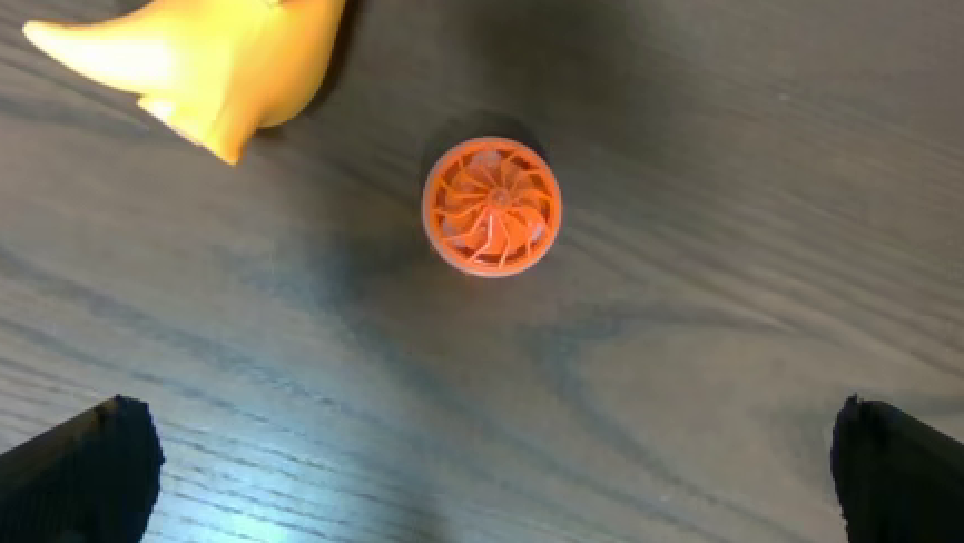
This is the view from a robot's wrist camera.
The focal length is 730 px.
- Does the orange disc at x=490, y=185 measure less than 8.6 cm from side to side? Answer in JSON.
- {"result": true}
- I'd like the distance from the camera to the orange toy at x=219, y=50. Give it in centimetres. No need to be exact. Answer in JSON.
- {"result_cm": 22}
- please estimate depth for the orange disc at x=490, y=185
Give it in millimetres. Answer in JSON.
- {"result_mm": 263}
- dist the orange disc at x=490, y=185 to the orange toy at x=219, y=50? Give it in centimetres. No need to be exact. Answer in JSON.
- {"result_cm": 10}
